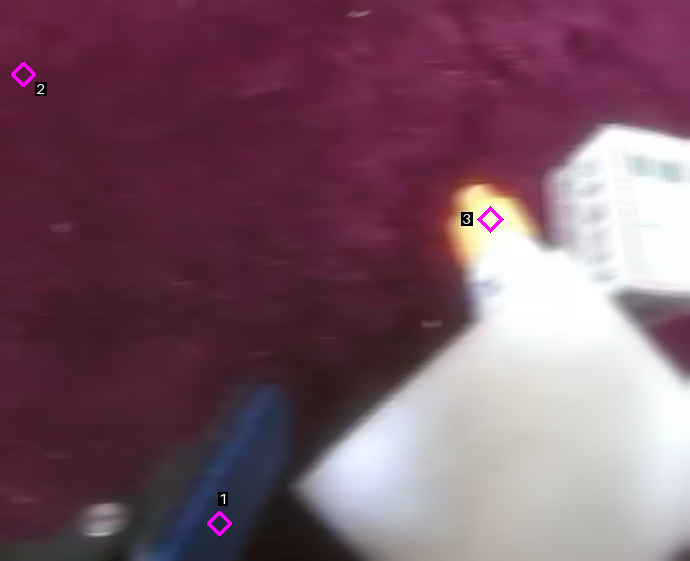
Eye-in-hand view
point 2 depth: 170 mm
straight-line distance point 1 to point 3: 103 mm
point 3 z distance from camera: 158 mm
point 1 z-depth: 90 mm
